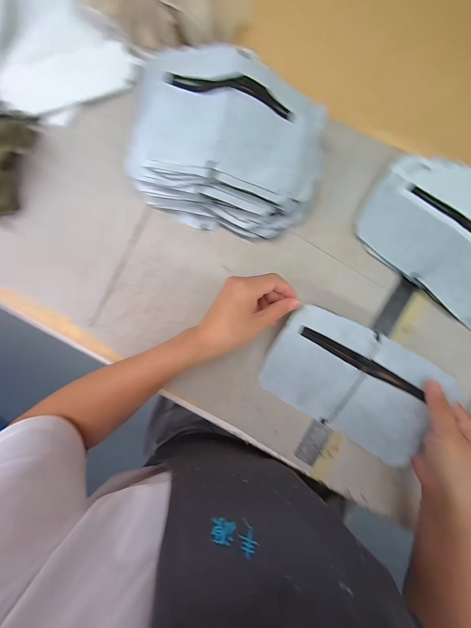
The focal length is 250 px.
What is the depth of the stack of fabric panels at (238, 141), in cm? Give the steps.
Edge pixels: (130, 143), (322, 141)
Physical span ~ 24.4 cm
Span in the image = sqrt((322 - 130)**2 + (143 - 141)**2) = 192 px
Distance from the camera = focal length * physical span / span in the image = 250 * 24.4 / 192 = 31.8 cm
